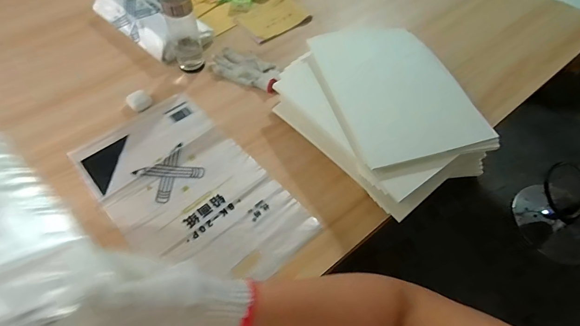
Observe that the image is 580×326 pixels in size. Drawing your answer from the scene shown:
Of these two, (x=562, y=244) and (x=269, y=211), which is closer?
(x=269, y=211)

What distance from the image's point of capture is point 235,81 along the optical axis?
84.4cm

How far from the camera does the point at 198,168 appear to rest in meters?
0.72

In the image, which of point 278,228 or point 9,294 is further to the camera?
point 278,228

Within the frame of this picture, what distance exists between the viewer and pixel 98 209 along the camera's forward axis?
660 millimetres

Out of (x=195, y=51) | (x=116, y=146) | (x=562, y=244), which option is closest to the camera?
(x=116, y=146)

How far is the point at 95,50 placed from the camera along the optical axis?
902mm

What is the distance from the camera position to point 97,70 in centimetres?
85.2

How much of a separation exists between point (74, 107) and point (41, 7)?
0.48 m

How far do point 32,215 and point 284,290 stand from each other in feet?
0.70

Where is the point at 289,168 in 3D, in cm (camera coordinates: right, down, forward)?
(0.0, 1.1, 71.6)

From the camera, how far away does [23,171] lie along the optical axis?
285 millimetres

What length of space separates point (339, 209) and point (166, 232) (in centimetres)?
32.4

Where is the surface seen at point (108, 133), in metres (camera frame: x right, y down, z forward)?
(-0.388, -0.063, 0.744)

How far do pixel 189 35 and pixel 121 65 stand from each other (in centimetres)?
20.4

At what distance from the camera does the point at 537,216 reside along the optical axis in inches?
60.59

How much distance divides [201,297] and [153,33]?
2.534 feet

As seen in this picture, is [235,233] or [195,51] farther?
[195,51]

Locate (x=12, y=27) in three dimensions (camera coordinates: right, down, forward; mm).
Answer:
(-772, -378, 965)

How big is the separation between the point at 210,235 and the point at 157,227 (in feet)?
0.32

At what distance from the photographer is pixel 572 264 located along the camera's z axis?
4.453 ft

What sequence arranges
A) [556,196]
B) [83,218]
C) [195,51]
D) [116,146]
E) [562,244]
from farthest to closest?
1. [556,196]
2. [562,244]
3. [195,51]
4. [116,146]
5. [83,218]

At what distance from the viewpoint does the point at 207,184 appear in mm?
697
